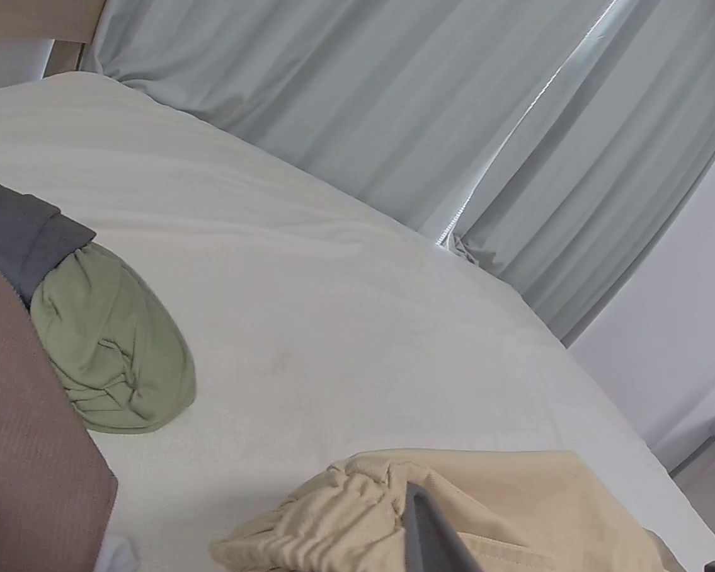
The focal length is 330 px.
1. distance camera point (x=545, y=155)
approx. 1.193 metres
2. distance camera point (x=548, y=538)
approx. 0.157 metres
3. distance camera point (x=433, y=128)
approx. 1.100 metres
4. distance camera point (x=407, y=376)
approx. 0.375 metres
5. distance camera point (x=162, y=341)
approx. 0.195 metres
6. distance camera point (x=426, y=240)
approx. 1.237 metres
